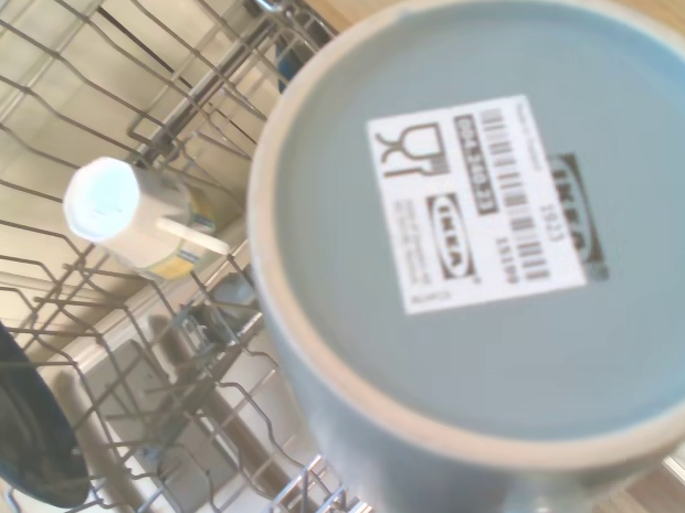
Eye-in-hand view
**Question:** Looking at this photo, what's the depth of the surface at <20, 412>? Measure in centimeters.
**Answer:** It's roughly 51.3 cm from the lens.

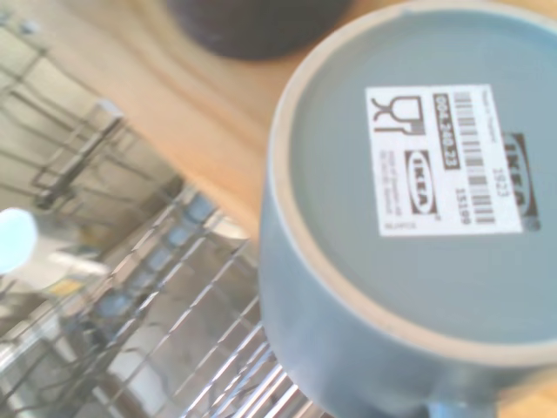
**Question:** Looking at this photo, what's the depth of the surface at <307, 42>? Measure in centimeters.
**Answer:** It's roughly 22.1 cm from the lens.

